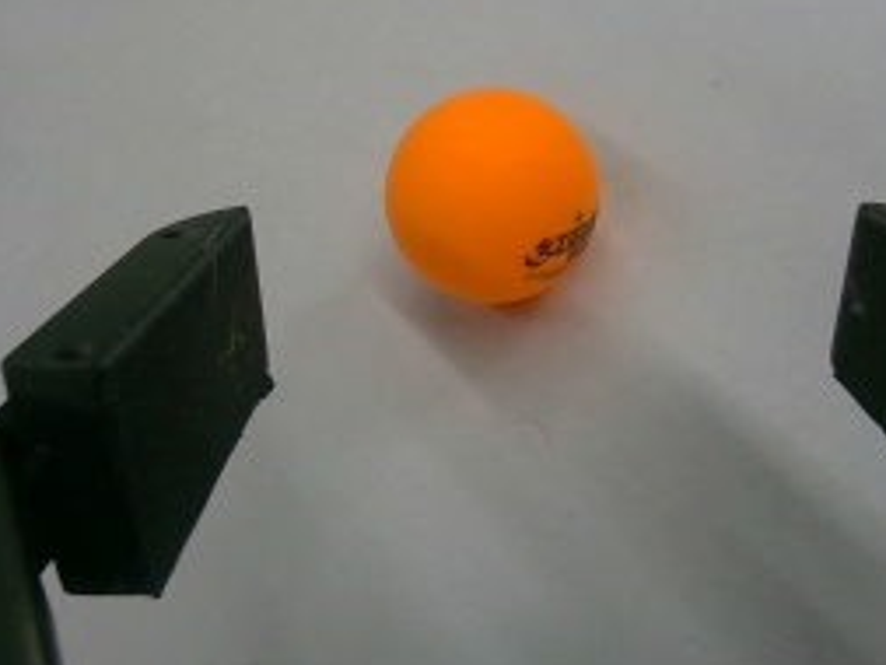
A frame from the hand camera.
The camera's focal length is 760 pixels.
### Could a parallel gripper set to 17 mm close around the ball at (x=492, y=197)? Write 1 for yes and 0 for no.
0

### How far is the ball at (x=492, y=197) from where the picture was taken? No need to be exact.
~5 in.

